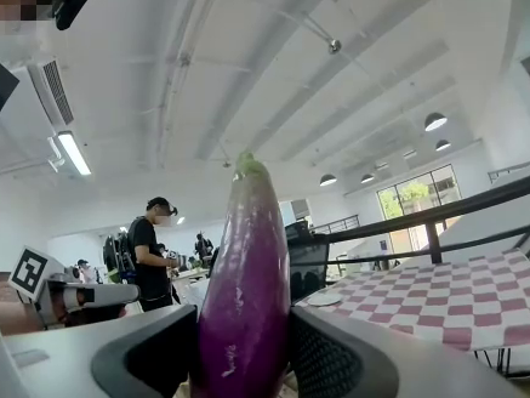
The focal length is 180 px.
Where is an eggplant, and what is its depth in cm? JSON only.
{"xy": [245, 291], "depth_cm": 7.9}
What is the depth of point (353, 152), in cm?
538.2
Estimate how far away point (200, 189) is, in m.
4.830
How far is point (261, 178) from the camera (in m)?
0.111
